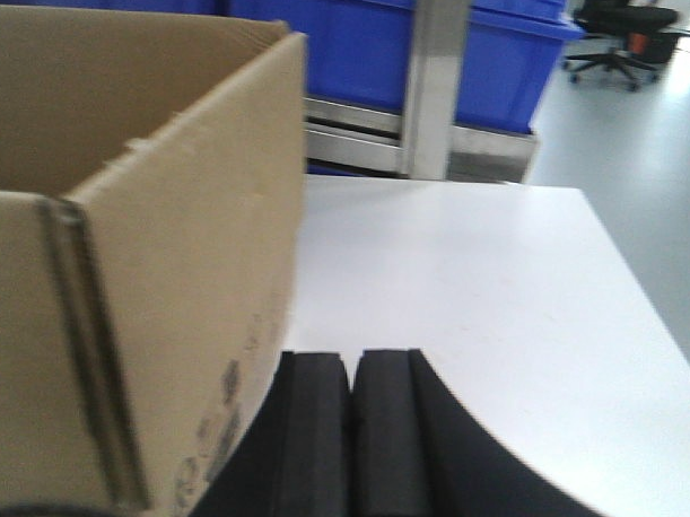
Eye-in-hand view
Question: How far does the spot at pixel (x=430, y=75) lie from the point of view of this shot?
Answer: 0.696 meters

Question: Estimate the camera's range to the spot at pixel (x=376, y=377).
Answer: 0.097 meters

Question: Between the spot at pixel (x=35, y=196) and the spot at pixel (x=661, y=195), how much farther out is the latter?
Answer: 2.211 meters

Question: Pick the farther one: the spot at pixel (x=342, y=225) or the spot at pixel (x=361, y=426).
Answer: The spot at pixel (x=342, y=225)

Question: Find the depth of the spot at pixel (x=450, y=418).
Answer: 0.085 meters

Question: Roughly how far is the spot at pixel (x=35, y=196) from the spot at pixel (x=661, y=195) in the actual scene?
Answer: 2.634 meters

